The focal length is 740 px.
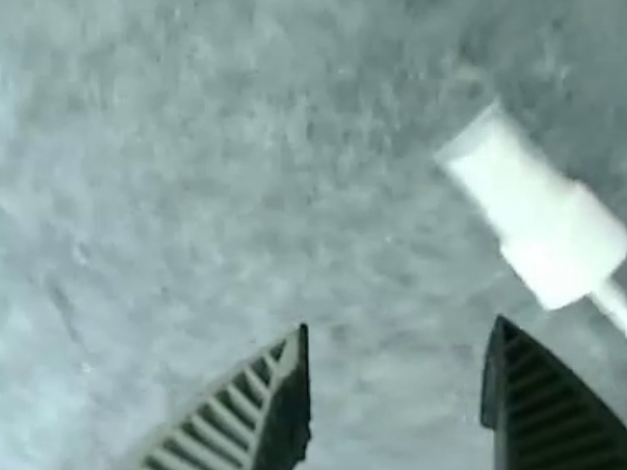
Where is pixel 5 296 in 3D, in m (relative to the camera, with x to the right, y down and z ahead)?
(-0.076, 0.015, 0.194)

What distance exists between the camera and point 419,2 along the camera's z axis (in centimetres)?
15.8

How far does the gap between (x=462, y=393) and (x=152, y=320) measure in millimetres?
79

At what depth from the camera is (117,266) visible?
0.187 meters

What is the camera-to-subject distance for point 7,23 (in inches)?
7.00

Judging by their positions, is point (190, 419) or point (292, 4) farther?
point (292, 4)

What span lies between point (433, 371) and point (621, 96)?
0.077 meters

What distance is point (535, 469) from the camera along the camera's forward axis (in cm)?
9.1

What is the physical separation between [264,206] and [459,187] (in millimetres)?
46

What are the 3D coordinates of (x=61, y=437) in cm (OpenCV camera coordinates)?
(-6.6, 5.3, 20.1)

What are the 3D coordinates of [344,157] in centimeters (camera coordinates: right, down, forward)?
(0.7, -1.8, 17.1)

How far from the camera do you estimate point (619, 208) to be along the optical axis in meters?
0.162

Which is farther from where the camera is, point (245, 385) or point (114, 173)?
point (114, 173)

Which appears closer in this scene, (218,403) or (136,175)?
(218,403)

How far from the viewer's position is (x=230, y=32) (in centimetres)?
16.8

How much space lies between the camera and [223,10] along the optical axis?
168mm

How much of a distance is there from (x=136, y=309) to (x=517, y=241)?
0.095 metres

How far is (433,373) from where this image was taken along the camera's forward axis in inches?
7.07

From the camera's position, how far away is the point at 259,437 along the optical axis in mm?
101

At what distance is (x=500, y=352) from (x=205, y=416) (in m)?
0.046

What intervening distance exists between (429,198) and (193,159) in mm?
56
